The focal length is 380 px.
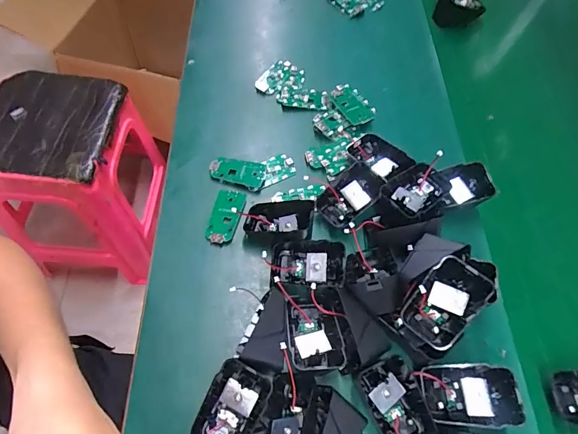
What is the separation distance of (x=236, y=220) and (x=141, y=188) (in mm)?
1160

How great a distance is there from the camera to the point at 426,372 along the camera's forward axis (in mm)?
336

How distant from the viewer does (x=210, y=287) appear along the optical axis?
37.7cm

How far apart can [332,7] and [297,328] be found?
495mm

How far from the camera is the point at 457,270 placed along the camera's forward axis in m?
0.340

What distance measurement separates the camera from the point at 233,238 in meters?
0.396

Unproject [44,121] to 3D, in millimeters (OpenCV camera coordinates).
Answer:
(-568, -221, 838)

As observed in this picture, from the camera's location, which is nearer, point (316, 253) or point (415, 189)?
point (316, 253)

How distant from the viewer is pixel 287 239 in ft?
1.214

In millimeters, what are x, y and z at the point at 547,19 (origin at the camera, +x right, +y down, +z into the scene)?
(922, -709, 1482)

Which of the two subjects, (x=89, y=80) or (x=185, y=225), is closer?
(x=185, y=225)

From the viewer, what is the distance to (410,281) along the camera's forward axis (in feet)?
1.098

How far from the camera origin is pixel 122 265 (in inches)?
39.64

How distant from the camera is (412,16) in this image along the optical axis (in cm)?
61.0

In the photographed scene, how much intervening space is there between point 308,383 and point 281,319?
57 mm

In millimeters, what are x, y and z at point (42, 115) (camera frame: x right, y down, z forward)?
(-571, -234, 834)

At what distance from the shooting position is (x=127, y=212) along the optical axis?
2.845 feet

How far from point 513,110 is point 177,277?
1.704 meters

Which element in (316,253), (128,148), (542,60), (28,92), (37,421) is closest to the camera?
(37,421)

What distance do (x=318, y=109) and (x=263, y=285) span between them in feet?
0.790

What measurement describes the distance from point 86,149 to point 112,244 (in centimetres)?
26.4

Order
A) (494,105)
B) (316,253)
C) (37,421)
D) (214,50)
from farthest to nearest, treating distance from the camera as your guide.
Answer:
(494,105)
(214,50)
(316,253)
(37,421)

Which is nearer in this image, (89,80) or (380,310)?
(380,310)
